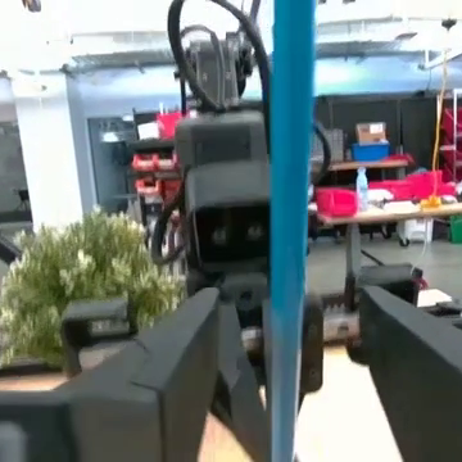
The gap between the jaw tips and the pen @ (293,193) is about 4 cm.
